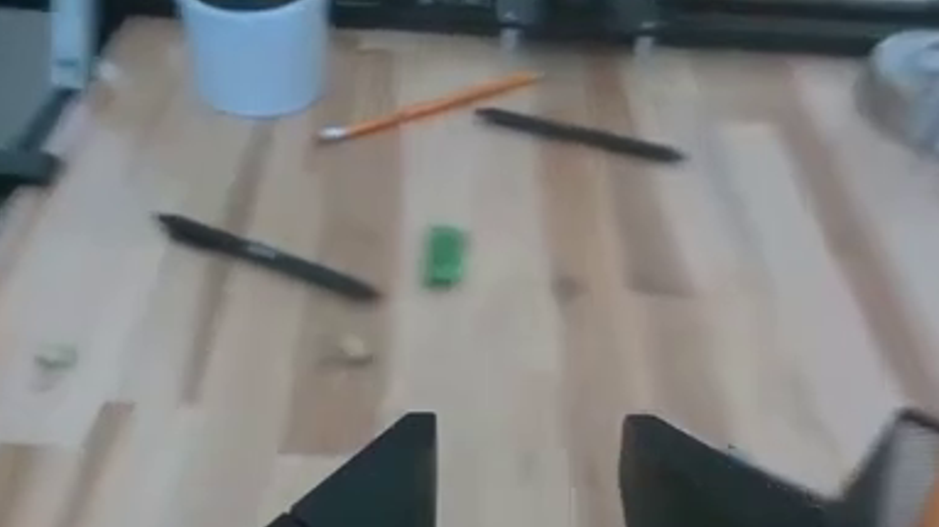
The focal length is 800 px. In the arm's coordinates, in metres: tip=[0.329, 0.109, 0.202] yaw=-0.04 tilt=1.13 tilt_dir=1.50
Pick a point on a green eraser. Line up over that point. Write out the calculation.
Green eraser: at (444, 238)
Going straight down, the gripper lands: below the picture
Error right in the picture: about -0.005 m
Error up in the picture: about 0.289 m
Picture right, in the arm's axes = (cos(yaw), sin(yaw)) = (cos(-0.04), sin(-0.04)) = (0.999, -0.040)
Picture up, in the arm's axes = (-sin(yaw), cos(yaw)) = (0.040, 0.999)
Move = error right * picture right + error up * picture up = -0.005 * (0.999, -0.040) + 0.289 * (0.040, 0.999) = (0.007, 0.289) m
Goal = tip + move = (0.329, 0.109) + (0.007, 0.289) = (0.336, 0.398) m
Distance to move = sqrt(0.007^2 + 0.289^2) = 0.289 m
Lined up before the move (within 0.02 m)? 0.289 >= 0.02, so no
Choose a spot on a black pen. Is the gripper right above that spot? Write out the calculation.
Black pen: at (190, 231)
Going straight down, the gripper lands: below the picture
Error right in the picture: about -0.150 m
Error up in the picture: about 0.283 m
Picture right, in the arm's axes = (cos(yaw), sin(yaw)) = (cos(-0.04), sin(-0.04)) = (0.999, -0.040)
Picture up, in the arm's axes = (-sin(yaw), cos(yaw)) = (0.040, 0.999)
Move = error right * picture right + error up * picture up = -0.150 * (0.999, -0.040) + 0.283 * (0.040, 0.999) = (-0.139, 0.289) m
Goal = tip + move = (0.329, 0.109) + (-0.139, 0.289) = (0.190, 0.398) m
Distance to move = sqrt((-0.139)^2 + 0.289^2) = 0.321 m
Lined up (within 0.02 m)? 0.321 >= 0.02, so no
